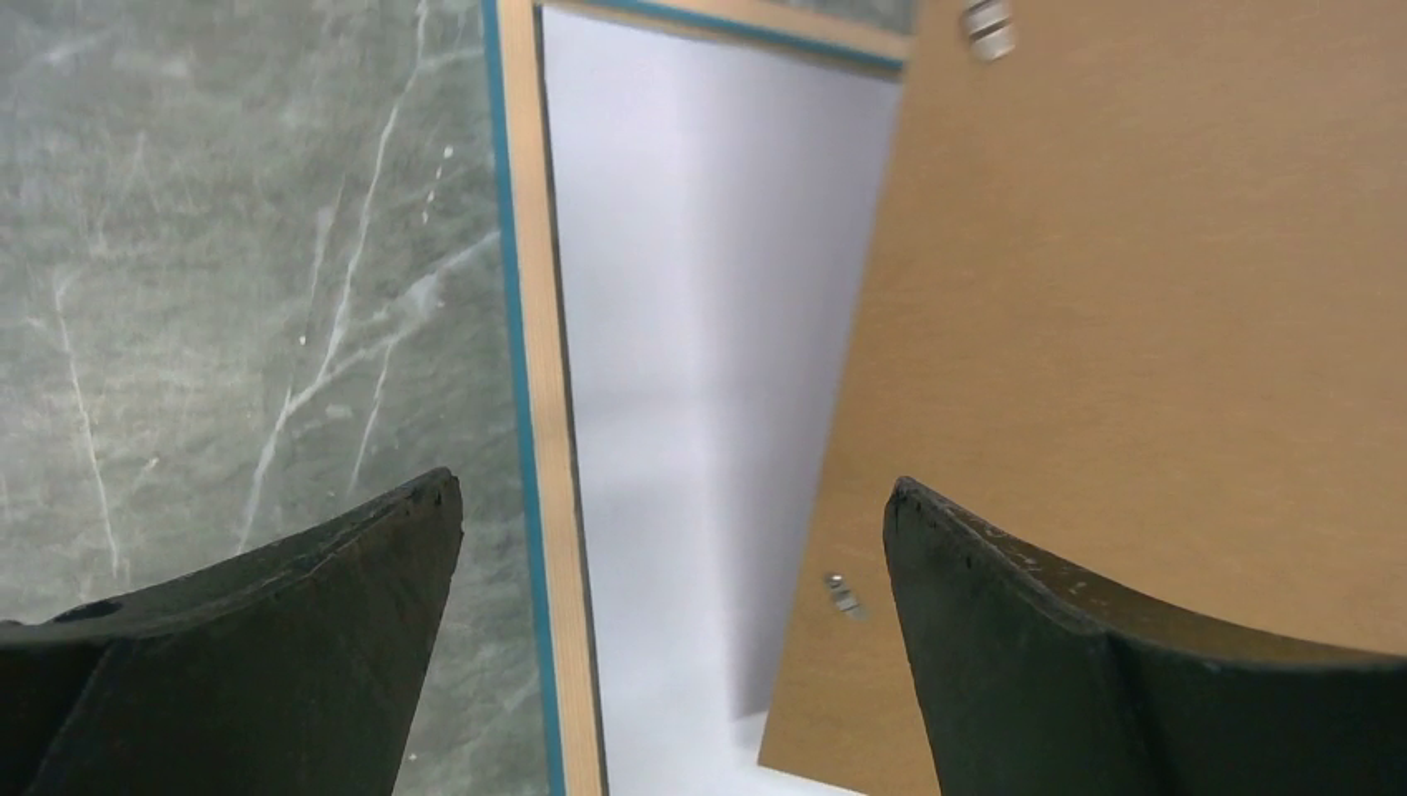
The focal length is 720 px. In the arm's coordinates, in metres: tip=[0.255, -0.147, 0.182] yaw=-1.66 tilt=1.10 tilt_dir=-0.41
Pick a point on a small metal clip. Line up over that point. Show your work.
Small metal clip: at (842, 596)
Where the gripper would land: (468, 485)
Offset right in the image ≈ 0.116 m
Offset up in the image ≈ -0.040 m
Image right, in the arm's axes = (cos(yaw), sin(yaw)) = (cos(-1.66), sin(-1.66)) = (-0.089, -0.996)
Image up, in the arm's axes = (-sin(yaw), cos(yaw)) = (0.996, -0.089)
Move = offset right × image right + offset up × image up = 0.116 × (-0.089, -0.996) + (-0.040) × (0.996, -0.089) = (-0.050, -0.112) m
Target = tip + move = (0.255, -0.147) + (-0.050, -0.112) = (0.205, -0.259) m
Length of the move = √((-0.050)² + (-0.112)²) = 0.123 m
Lined up before the move (within 0.02 m)? 0.123 ≥ 0.02, so no
